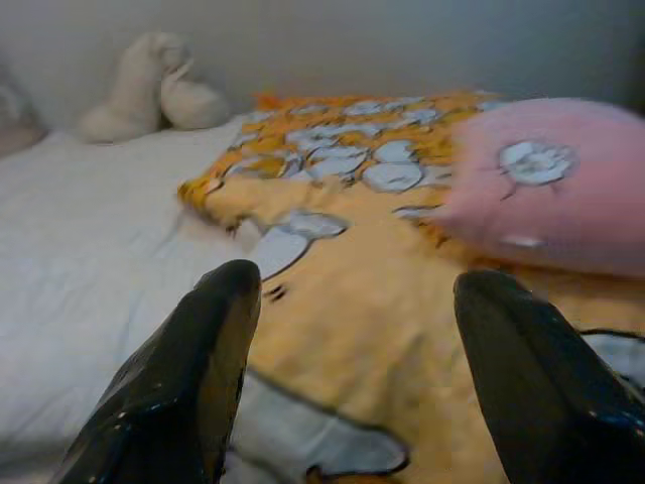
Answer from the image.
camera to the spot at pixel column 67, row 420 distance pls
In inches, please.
16.4 in.
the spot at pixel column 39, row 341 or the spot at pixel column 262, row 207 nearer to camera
The spot at pixel column 39, row 341.
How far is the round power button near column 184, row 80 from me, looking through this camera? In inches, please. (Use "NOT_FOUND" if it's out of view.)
NOT_FOUND
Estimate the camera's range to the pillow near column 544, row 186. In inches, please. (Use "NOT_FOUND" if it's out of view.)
15.9 in.
